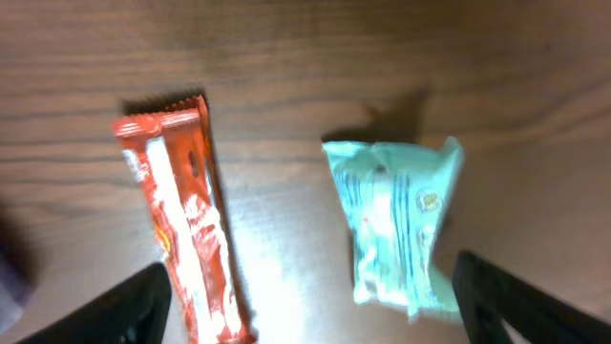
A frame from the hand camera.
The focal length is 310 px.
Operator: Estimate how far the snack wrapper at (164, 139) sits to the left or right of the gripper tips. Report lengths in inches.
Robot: left 3.3
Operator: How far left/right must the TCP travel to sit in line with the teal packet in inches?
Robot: right 2.0
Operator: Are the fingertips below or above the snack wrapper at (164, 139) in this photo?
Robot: below
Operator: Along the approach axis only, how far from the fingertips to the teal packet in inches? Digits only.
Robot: 3.2
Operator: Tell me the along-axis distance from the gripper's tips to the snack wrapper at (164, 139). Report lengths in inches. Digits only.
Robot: 4.1
